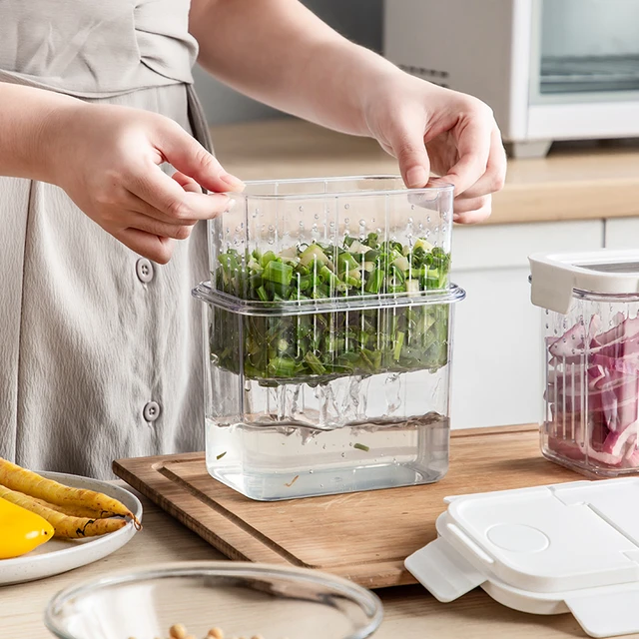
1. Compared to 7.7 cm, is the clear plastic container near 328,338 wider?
Yes
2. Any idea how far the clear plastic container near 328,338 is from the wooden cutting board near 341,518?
Approximately 10.1 cm
